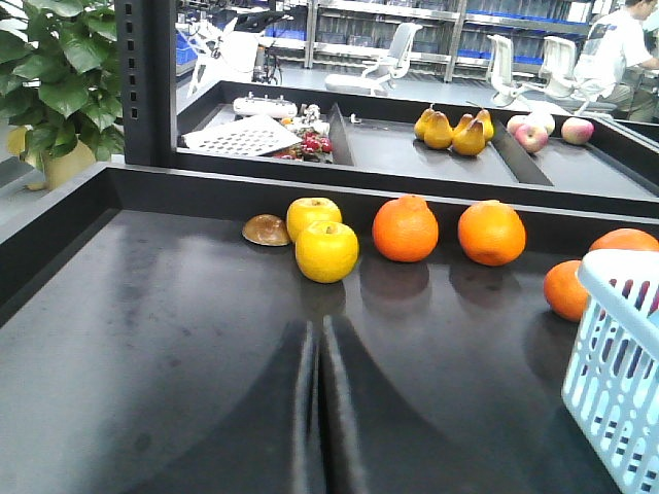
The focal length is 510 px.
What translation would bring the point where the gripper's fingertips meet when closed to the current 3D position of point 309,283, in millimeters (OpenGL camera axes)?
(-14, -47, -544)

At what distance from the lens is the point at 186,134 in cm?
118.5

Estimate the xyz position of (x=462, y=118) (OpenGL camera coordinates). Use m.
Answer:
(0.373, 0.278, -1.330)

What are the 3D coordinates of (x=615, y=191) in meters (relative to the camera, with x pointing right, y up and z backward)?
(0.656, 0.073, -1.137)

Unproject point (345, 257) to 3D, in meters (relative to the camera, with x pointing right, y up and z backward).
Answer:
(0.032, -0.042, -0.641)

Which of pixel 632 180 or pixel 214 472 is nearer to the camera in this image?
pixel 214 472

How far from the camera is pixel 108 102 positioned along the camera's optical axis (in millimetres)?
2116

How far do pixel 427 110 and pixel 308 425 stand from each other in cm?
135.7

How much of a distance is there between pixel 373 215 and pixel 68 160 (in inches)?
72.49

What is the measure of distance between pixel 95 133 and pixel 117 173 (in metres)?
1.541

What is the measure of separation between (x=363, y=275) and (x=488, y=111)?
102.2 cm

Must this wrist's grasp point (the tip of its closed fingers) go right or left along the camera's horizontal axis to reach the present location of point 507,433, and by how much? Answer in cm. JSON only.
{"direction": "right", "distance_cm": 16.8}

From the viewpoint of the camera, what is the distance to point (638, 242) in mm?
684

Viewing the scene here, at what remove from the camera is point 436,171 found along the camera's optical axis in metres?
1.155

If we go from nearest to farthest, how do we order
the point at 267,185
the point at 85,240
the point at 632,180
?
the point at 85,240, the point at 267,185, the point at 632,180

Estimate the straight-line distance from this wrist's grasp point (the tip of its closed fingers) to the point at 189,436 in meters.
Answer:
0.345

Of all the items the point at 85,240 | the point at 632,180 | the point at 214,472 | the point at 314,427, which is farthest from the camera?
the point at 632,180

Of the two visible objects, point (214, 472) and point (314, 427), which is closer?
point (214, 472)

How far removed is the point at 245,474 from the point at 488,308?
0.640 meters

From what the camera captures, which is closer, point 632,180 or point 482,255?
point 482,255

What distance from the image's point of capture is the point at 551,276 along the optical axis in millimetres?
650

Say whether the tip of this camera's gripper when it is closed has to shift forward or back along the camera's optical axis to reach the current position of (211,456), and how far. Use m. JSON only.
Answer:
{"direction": "back", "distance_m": 0.055}

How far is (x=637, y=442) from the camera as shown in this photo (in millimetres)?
382

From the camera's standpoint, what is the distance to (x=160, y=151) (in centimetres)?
84.0

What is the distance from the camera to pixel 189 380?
47.5cm

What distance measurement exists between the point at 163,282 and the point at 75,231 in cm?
17.3

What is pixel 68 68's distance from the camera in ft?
6.636
